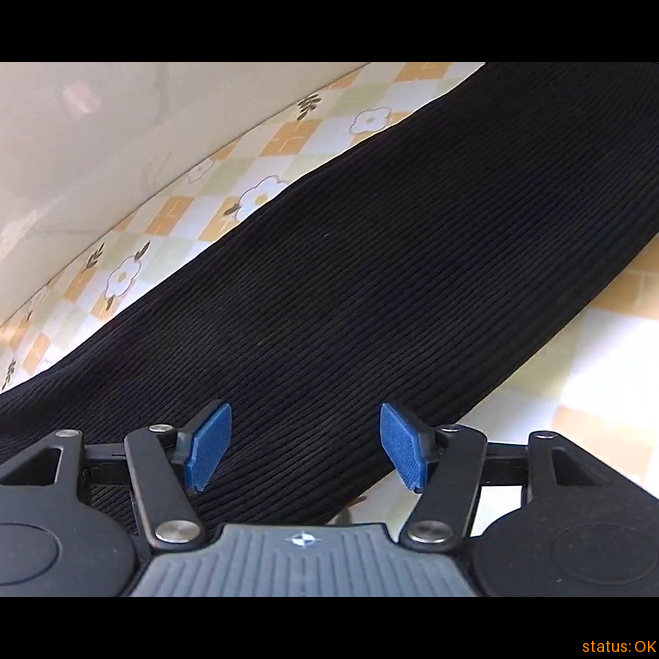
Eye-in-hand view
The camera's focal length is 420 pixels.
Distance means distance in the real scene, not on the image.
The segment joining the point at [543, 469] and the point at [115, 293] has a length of 17.0 inches.
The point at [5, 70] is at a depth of 11.1 inches.
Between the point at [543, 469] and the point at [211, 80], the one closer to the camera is the point at [543, 469].
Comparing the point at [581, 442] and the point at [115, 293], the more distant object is the point at [115, 293].
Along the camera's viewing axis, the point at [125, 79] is 13.6 inches out.
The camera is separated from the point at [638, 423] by 6.0 inches.
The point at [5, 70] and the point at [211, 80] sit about 9.1 inches from each other.
